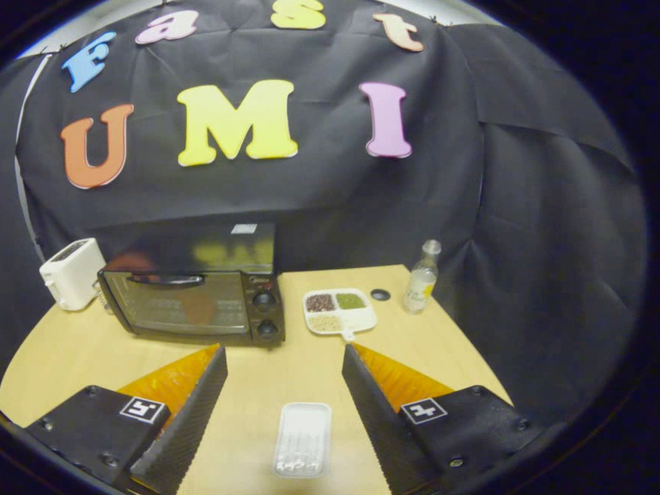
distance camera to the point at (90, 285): 44.2cm.
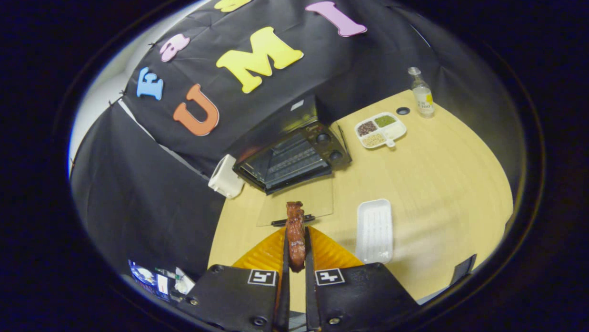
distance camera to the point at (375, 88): 58.6cm.
